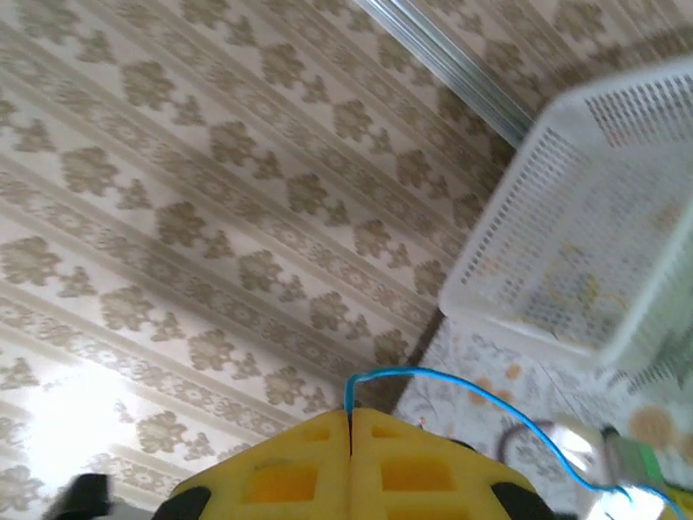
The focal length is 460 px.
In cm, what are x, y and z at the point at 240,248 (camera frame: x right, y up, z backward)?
(-16.1, 1.8, -68.8)

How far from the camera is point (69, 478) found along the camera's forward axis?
2.073 ft

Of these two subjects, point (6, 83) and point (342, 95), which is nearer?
point (6, 83)

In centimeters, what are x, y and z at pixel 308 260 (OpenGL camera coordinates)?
(-6.1, 0.0, -73.0)

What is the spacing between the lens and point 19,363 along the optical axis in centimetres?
59.6

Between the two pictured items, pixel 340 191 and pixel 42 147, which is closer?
pixel 42 147

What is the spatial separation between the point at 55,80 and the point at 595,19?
0.69 m

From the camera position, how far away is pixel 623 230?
54.3 cm

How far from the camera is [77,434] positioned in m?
0.63

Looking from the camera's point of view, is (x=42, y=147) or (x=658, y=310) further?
(x=42, y=147)

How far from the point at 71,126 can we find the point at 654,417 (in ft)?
2.44

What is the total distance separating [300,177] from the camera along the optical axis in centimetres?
71.0

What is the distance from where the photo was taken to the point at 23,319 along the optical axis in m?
0.59

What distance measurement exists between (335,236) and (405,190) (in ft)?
0.49

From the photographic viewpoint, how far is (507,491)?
0.06 m

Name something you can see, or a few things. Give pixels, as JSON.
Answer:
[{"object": "blue cable", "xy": [479, 391]}]

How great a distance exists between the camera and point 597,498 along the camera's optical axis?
27.1cm

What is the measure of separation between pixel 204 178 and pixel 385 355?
42.1 cm
